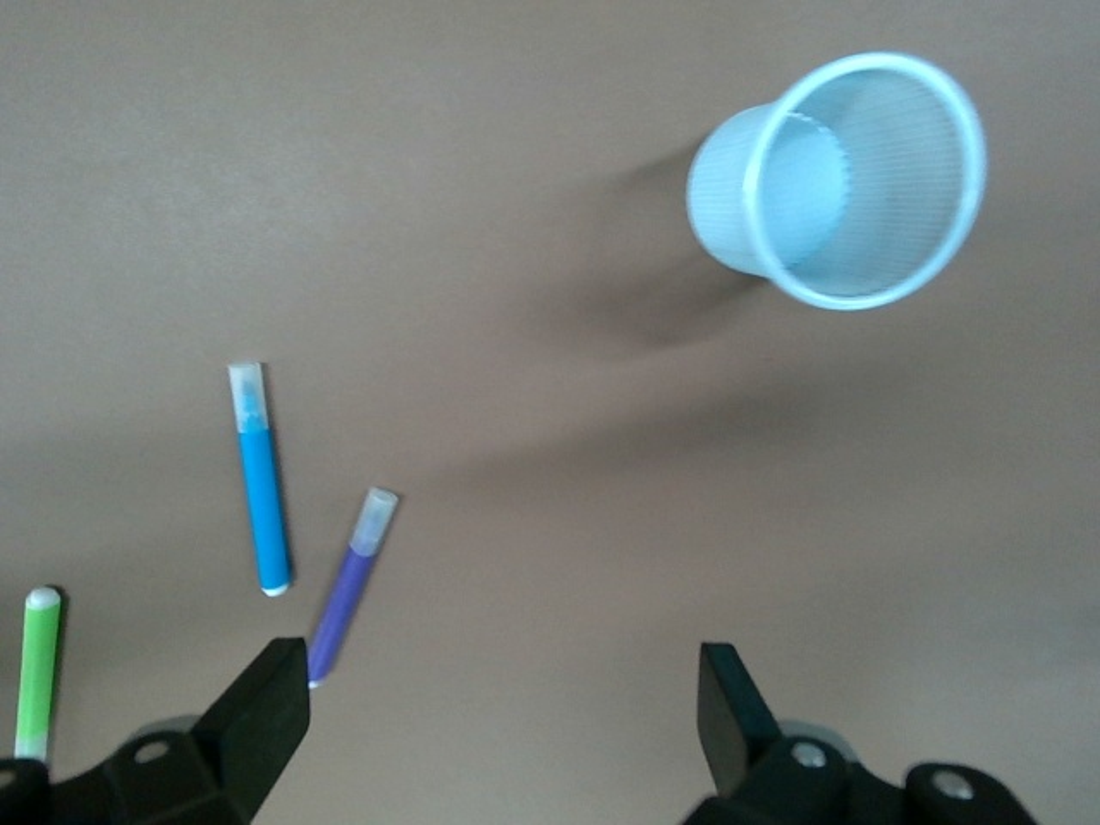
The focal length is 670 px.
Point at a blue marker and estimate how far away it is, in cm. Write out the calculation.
Pixel: (258, 480)
Edges: (244, 364), (278, 593)
Size in the image = sqrt((278 - 244)**2 + (593 - 364)**2) = 232 px
Real size ~ 13.1 cm
Distance = focal length * real size / size in the image = 670 * 13.1 / 232 = 37.8 cm
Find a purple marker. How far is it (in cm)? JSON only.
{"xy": [351, 585], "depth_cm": 37.8}
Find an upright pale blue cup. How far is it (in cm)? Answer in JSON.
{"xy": [841, 181], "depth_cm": 33.3}
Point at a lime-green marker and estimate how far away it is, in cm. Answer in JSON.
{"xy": [33, 671], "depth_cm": 38.3}
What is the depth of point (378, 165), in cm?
32.4
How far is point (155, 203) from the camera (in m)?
0.323
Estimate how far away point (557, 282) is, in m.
0.344
